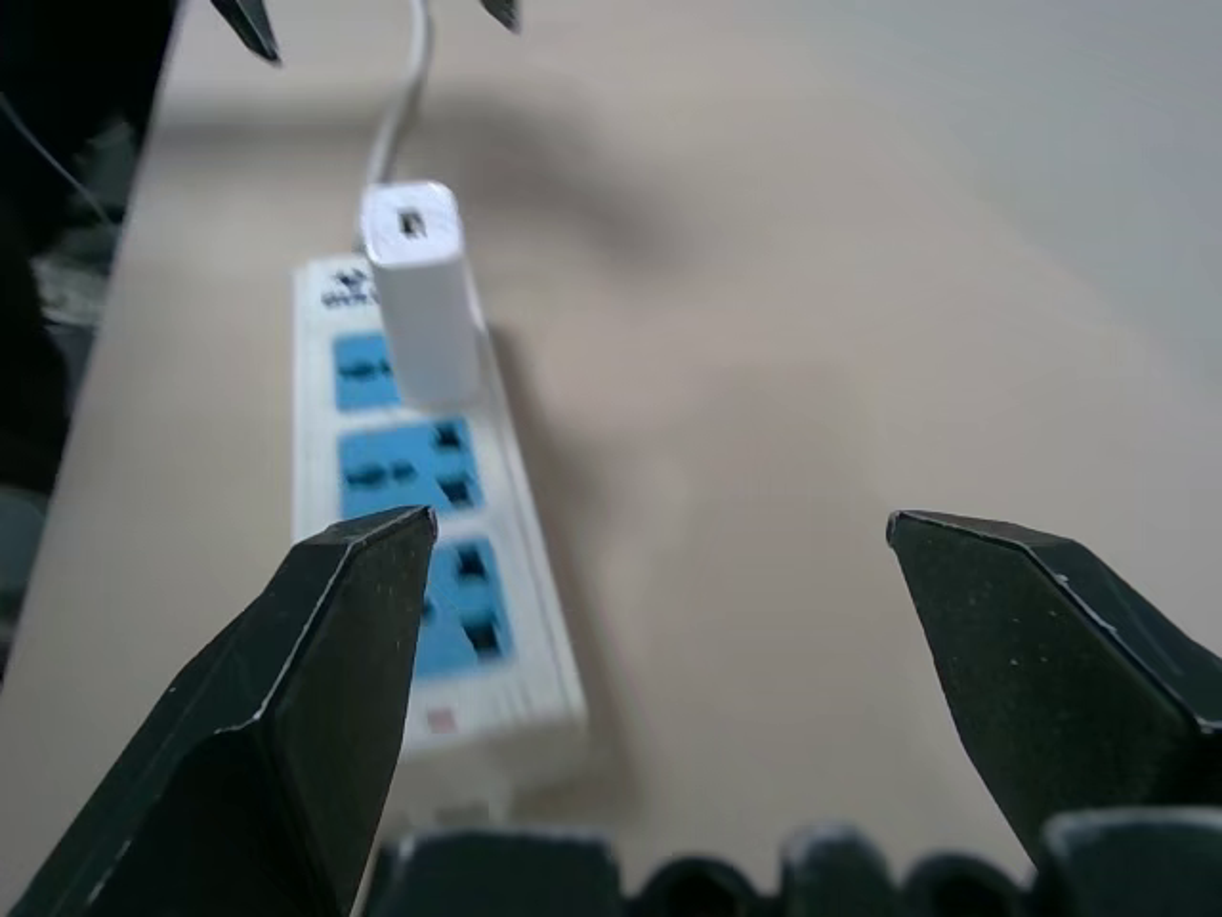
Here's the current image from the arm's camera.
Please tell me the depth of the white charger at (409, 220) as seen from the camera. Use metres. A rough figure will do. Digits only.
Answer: 0.18
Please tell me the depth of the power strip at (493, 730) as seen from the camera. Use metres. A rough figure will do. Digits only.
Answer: 0.14
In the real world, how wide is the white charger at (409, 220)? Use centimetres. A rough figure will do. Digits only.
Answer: 2
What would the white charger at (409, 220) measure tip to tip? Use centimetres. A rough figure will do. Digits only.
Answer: 5
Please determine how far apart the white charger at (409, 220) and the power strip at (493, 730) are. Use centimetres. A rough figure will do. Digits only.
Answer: 12
